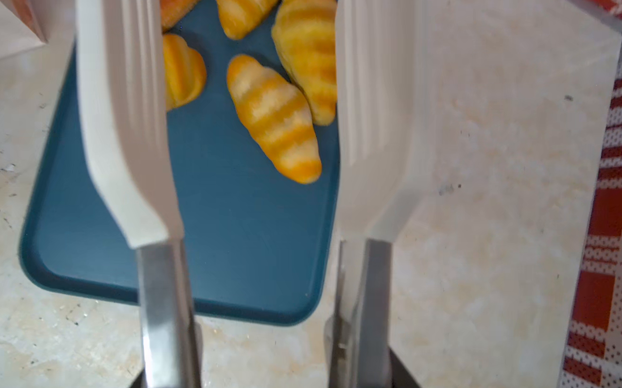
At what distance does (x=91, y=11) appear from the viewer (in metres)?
0.05

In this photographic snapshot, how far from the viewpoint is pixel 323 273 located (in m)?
0.32

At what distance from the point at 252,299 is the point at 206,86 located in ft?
0.65

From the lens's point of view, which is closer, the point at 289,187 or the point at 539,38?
the point at 289,187

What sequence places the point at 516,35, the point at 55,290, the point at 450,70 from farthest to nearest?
1. the point at 516,35
2. the point at 450,70
3. the point at 55,290

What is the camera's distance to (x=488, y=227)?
0.40 metres

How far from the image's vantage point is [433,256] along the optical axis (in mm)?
376

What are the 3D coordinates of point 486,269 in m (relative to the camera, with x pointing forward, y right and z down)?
(0.397, 0.192, 0.076)

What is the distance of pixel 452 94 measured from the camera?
0.39 m

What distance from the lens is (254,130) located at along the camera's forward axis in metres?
0.29

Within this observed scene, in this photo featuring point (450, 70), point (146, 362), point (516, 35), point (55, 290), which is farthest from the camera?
point (516, 35)

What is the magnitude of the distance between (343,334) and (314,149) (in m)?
0.23

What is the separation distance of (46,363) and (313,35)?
1.162ft

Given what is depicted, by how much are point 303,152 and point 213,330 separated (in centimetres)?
17.6

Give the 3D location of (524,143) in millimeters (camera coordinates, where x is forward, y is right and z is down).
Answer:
(424, 256, -60)

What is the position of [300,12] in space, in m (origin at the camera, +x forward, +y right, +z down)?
(0.281, -0.010, -0.157)

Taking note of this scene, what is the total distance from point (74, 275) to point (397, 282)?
312 mm

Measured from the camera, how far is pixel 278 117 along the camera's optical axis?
11.05 inches

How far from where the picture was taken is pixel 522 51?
1.416 ft

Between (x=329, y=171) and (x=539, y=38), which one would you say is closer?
(x=329, y=171)

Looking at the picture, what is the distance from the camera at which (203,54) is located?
0.29 metres

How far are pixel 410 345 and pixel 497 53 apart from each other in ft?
1.12

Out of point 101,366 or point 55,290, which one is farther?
point 101,366
